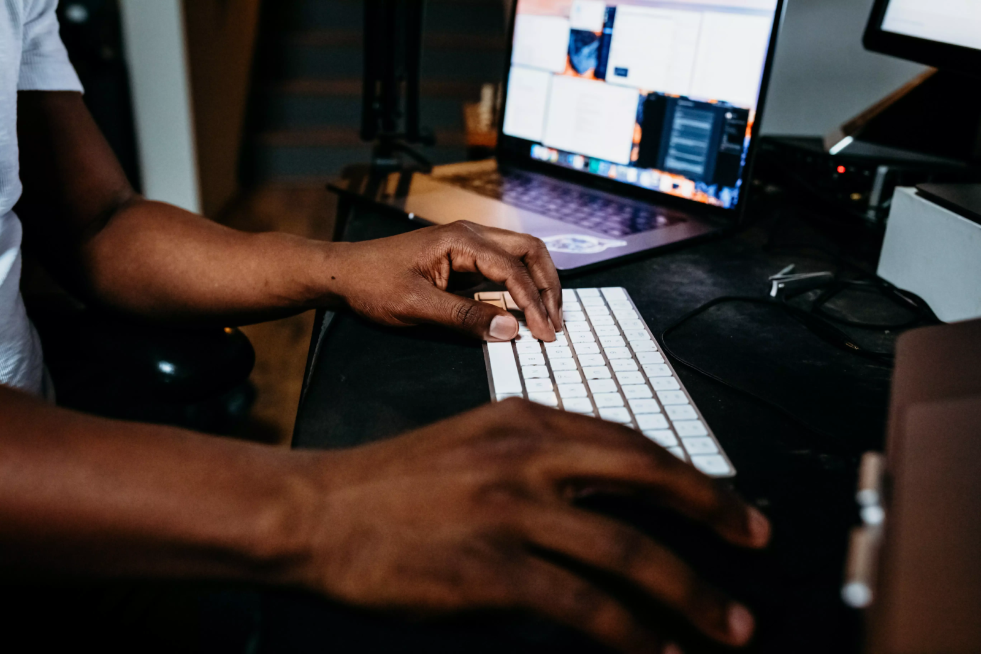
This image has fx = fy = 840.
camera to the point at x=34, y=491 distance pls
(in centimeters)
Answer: Maybe 37.8 centimeters.
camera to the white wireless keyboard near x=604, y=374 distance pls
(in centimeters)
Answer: Maybe 51.4 centimeters.
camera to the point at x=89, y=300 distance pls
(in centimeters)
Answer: Maybe 70.0 centimeters.
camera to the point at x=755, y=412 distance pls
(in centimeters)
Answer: Maybe 50.4 centimeters.
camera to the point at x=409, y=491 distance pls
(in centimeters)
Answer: Maybe 37.4 centimeters.
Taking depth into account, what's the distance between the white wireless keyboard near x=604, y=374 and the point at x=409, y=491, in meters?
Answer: 0.181 meters
